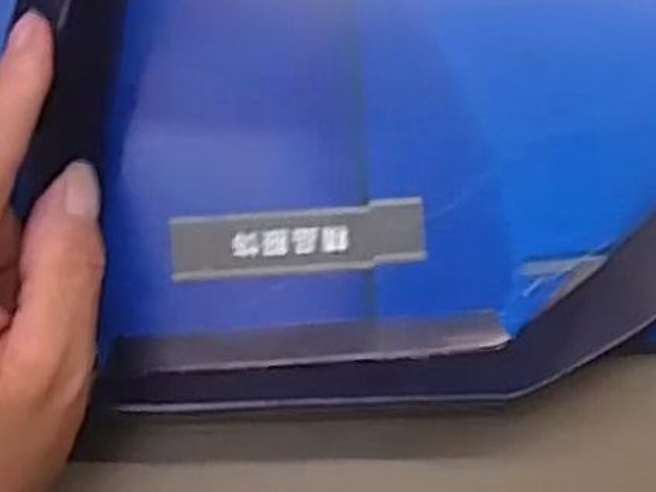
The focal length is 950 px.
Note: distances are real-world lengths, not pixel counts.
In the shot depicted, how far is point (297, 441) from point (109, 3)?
14.7 centimetres

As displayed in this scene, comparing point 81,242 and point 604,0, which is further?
point 604,0

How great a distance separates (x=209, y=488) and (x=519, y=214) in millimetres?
130

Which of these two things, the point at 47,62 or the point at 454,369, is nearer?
the point at 47,62

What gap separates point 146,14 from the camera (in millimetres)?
298

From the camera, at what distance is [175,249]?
11.58 inches

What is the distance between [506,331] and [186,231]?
0.10 metres

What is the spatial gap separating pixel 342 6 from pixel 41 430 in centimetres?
15.3

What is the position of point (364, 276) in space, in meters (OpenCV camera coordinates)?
(0.011, 0.009, 0.290)

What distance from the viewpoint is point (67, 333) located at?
0.25 m

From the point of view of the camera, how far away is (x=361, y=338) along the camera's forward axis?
288mm

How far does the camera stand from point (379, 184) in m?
0.29

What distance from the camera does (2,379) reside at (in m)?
0.24

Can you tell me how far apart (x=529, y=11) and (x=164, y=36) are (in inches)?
4.51

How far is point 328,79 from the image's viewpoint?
298 millimetres

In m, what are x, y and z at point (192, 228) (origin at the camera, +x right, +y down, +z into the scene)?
(-0.041, -0.006, 0.294)

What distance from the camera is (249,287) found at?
290mm

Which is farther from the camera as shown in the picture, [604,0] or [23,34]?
[604,0]

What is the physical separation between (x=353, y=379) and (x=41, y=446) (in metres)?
0.09

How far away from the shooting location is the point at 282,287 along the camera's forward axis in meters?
0.29

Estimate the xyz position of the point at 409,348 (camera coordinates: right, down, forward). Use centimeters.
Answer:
(2.5, 3.1, 28.7)
